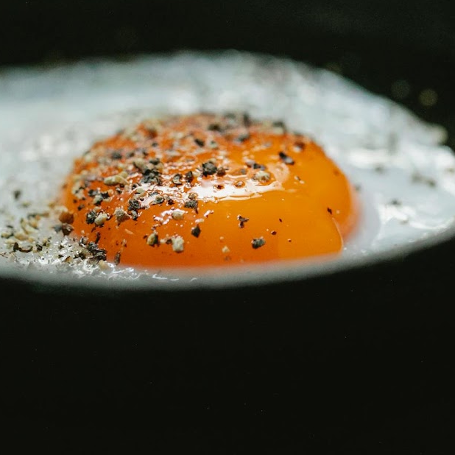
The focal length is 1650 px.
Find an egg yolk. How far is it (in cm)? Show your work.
Location: (207, 194)
Opposite edges: (61, 194), (353, 199)
Span in the image = sqrt((353 - 61)**2 + (199 - 194)**2) = 292 px
Actual span ~ 3.9 cm
Distance = focal length * actual span / span in the image = 1650 * 3.9 / 292 = 22.0 cm
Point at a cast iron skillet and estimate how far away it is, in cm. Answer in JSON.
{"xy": [185, 3], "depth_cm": 27.2}
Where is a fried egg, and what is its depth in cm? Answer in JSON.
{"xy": [153, 164], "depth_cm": 22.9}
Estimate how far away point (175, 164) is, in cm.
22.9
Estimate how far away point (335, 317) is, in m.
0.19
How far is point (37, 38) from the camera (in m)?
0.27
